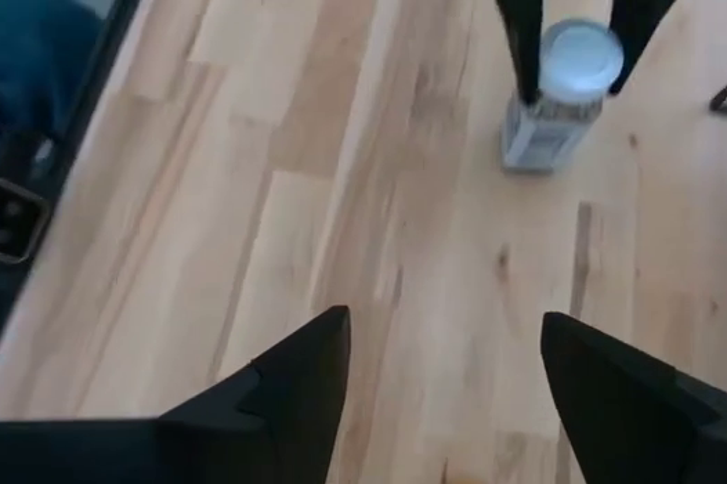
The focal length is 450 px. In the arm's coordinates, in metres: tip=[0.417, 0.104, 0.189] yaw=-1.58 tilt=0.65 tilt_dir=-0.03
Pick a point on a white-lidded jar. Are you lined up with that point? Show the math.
White-lidded jar: pixel (581, 49)
Going straight down, the gripper lands at: (416, 365)
Gap right in the image ~ 0.082 m
Gap up in the image ~ 0.156 m
Image right, in the arm's axes = (cos(yaw), sin(yaw)) = (cos(-1.58), sin(-1.58)) = (-0.009, -1.000)
Image up, in the arm's axes = (-sin(yaw), cos(yaw)) = (1.000, -0.009)
Move = gap right * image right + gap up * image up = 0.082 * (-0.009, -1.000) + 0.156 * (1.000, -0.009) = (0.155, -0.083) m
Target = tip + move = (0.417, 0.104) + (0.155, -0.083) = (0.572, 0.021) m
Distance to move = sqrt(0.155**2 + (-0.083)**2) = 0.176 m
Lined up (within 0.02 m)? 0.176 >= 0.02, so no
